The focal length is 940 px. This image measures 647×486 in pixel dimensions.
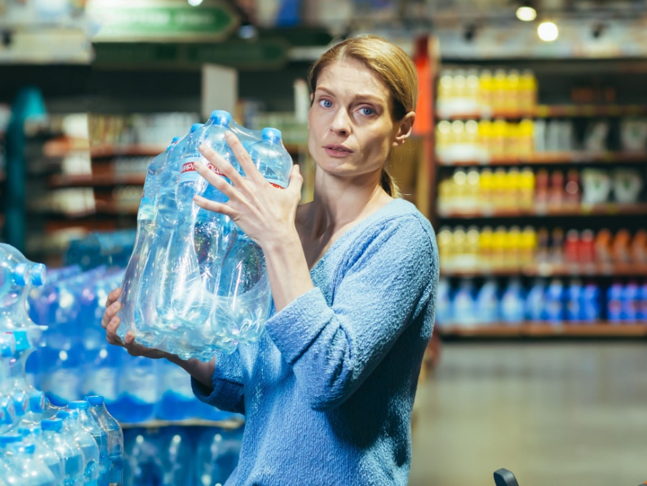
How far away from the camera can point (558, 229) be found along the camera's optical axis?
372 inches

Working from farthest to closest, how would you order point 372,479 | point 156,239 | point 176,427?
1. point 176,427
2. point 156,239
3. point 372,479

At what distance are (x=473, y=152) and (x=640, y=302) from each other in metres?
2.20

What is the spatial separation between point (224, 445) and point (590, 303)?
21.8 feet

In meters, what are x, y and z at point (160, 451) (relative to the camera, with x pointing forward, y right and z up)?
(3.20, -0.55, -0.71)

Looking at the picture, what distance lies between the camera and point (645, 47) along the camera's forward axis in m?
9.09

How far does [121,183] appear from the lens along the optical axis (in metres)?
9.33

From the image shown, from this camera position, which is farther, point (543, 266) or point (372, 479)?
point (543, 266)

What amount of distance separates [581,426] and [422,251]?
4.89 meters

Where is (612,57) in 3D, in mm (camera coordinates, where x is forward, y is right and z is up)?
(9253, 2853, 1824)

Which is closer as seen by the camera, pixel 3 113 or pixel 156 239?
pixel 156 239

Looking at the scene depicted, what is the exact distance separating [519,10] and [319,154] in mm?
6917

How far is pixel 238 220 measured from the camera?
1493mm

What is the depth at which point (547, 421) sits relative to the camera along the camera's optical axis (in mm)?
6208

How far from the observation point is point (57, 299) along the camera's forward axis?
9.99 feet

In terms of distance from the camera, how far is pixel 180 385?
124 inches

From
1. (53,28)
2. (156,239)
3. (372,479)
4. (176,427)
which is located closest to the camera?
(372,479)

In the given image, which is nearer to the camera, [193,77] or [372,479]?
[372,479]

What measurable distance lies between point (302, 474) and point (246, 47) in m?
4.54

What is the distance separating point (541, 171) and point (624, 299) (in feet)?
4.93

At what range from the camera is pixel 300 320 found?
145 centimetres

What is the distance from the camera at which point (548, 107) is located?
9267 mm

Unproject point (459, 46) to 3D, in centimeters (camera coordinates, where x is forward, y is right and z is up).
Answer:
(927, 135, 193)
